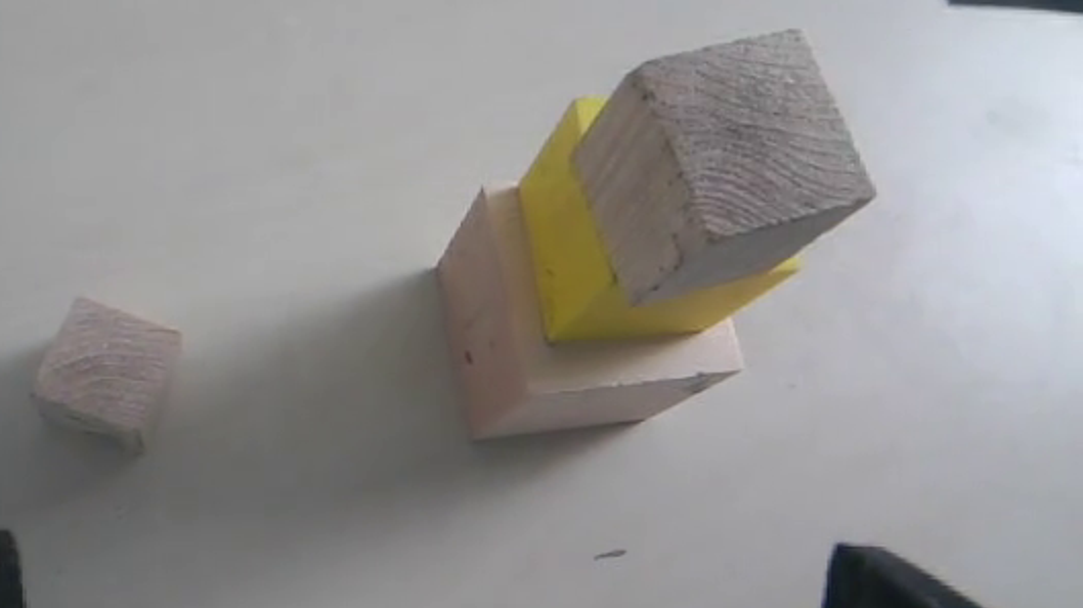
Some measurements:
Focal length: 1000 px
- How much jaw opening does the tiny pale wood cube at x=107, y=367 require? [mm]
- Side to side, the width of the tiny pale wood cube at x=107, y=367 is about 42 millimeters.
